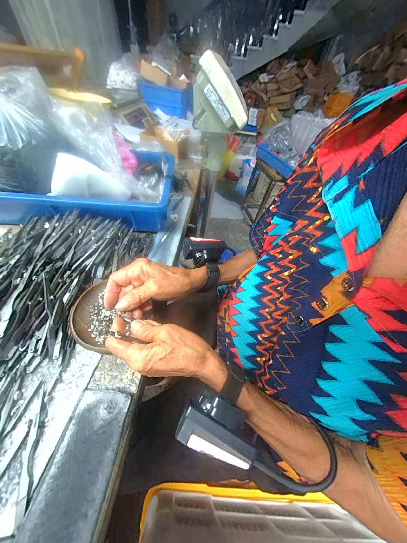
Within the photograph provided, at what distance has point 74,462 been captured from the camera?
0.544ft

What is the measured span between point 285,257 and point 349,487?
0.221 m

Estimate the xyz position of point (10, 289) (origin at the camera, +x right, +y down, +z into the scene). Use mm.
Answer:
(-251, 23, 223)

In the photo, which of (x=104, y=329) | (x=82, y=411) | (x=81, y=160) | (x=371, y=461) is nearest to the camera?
(x=371, y=461)

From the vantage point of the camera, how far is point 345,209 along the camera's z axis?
13.8 cm

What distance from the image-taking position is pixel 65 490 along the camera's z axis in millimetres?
155

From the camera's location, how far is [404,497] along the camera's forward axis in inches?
5.11

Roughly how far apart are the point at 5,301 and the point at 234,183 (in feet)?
7.407

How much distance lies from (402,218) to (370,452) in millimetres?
205

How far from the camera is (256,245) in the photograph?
0.301 m

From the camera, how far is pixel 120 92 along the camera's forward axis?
100.4 centimetres

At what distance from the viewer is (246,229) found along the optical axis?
59.41 inches

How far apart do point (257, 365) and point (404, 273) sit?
0.631 ft

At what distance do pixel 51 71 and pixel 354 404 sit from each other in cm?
137.8

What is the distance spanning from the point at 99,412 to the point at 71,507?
0.065 m

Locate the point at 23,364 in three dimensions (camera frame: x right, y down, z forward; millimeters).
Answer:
(-223, 115, 212)

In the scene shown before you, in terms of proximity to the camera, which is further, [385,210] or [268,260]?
[268,260]

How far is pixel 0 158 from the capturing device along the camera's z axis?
0.266 m

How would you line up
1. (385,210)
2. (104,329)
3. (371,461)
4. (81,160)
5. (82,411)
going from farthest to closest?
(81,160), (104,329), (82,411), (371,461), (385,210)

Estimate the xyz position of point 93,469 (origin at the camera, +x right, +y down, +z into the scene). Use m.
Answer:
(-0.106, 0.191, 0.165)

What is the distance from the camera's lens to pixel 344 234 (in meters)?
0.138

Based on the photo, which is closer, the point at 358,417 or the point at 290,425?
the point at 358,417

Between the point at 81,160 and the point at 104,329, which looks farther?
the point at 81,160
